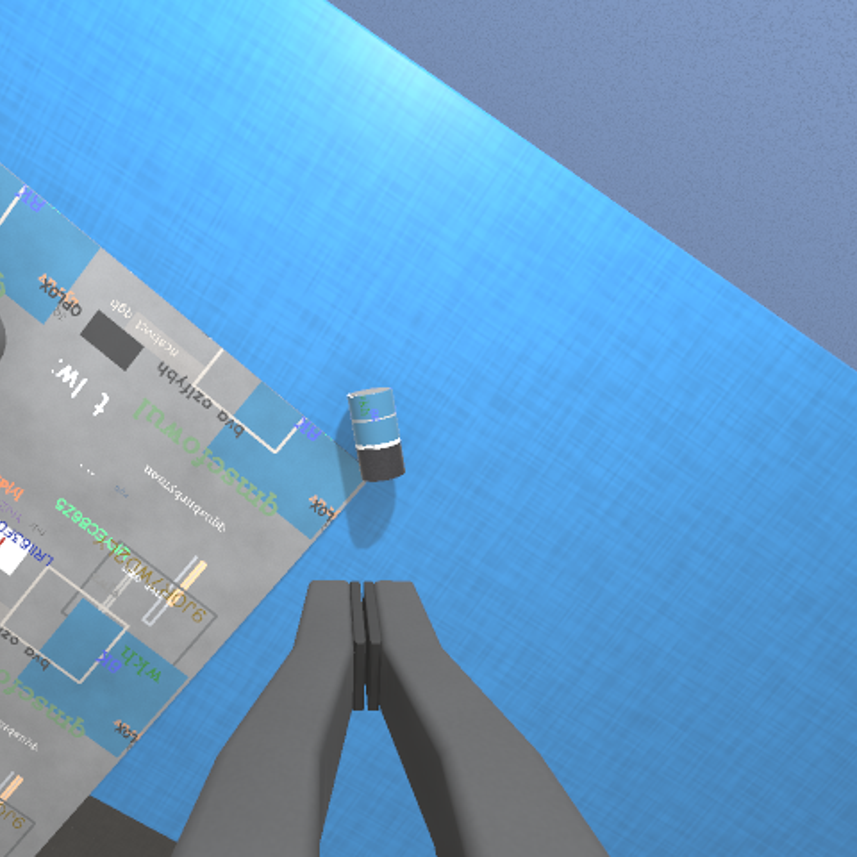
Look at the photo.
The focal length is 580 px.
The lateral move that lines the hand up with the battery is seventeen millimetres right.
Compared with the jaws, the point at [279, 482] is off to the left.
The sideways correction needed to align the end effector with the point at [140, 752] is one hundred thirty-seven millimetres left.
